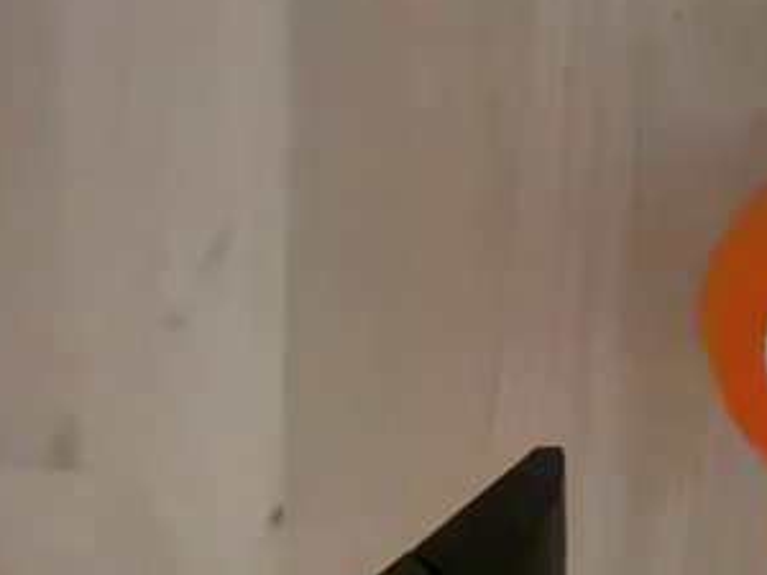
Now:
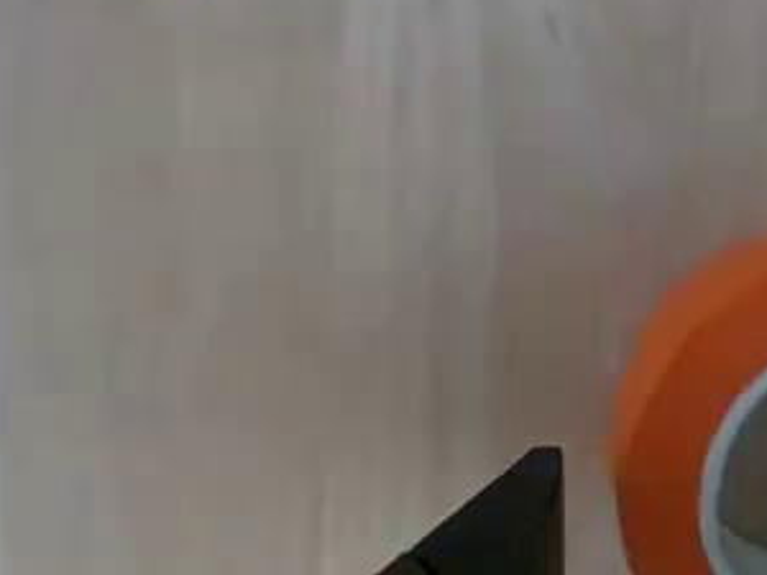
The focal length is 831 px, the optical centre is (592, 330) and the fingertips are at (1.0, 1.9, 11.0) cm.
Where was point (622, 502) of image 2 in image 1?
[711, 353]
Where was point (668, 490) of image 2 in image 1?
[743, 347]
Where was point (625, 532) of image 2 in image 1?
[713, 370]
